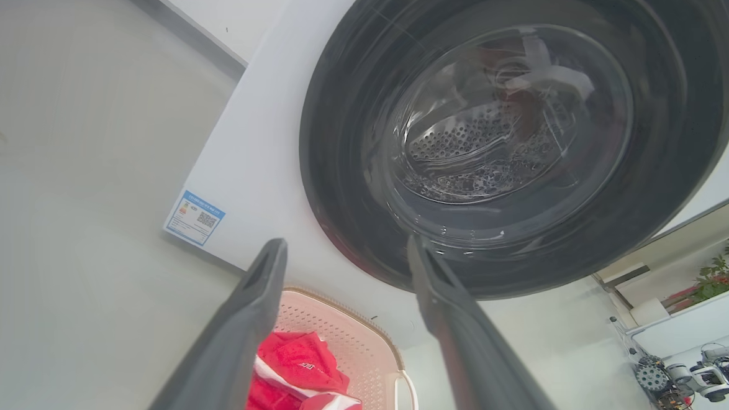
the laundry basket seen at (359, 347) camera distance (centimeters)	57
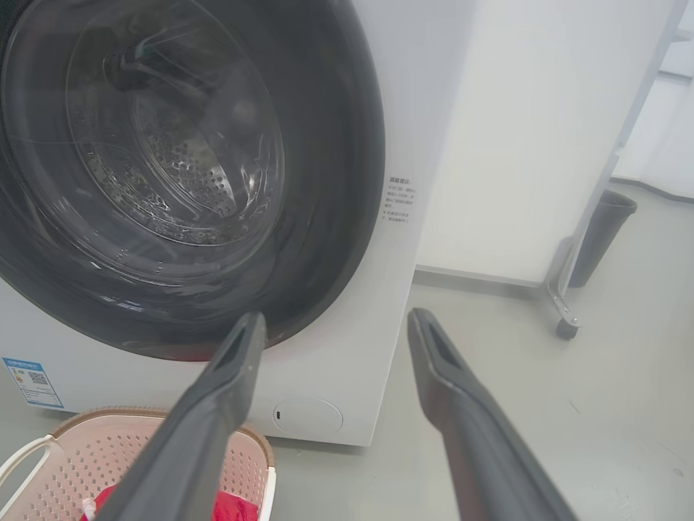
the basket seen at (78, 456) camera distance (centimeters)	43
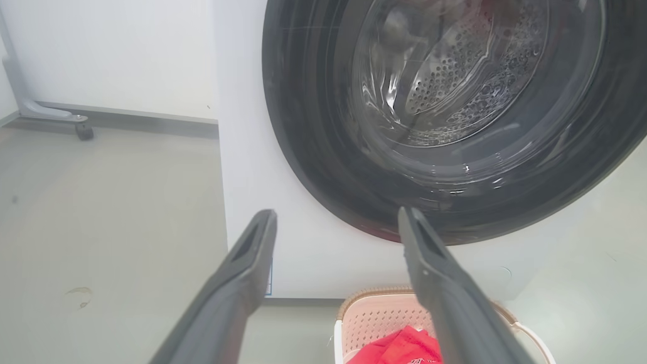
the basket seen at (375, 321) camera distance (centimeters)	52
